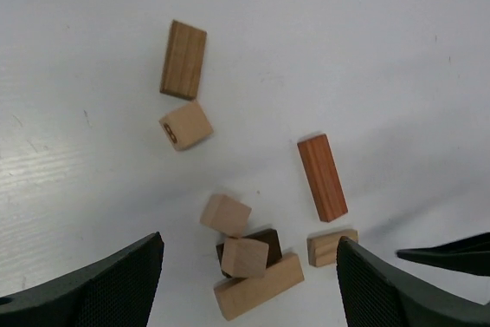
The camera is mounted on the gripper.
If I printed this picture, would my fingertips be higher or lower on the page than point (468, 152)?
Lower
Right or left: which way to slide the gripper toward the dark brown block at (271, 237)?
Right
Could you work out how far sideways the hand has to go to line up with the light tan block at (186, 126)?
0.055m to the left
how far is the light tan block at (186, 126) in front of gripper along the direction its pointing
0.135m
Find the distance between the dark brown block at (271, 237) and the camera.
0.327m
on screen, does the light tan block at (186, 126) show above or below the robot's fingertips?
Above
